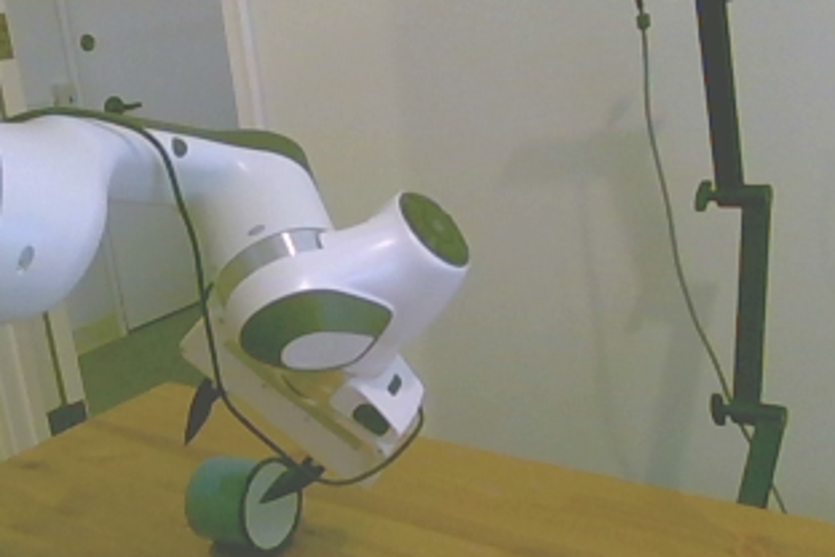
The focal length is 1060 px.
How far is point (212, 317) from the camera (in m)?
0.859
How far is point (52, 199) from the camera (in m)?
0.536
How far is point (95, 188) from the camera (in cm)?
56.9
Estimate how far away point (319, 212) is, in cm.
74.4
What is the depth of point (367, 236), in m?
0.721
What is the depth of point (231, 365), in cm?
87.7
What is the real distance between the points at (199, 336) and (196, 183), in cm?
18.2
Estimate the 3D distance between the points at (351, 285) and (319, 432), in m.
0.206
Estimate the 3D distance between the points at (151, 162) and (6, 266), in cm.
18.2
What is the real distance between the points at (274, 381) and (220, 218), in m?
0.190
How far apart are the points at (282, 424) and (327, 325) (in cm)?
21.3
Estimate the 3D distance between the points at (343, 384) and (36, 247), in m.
0.335
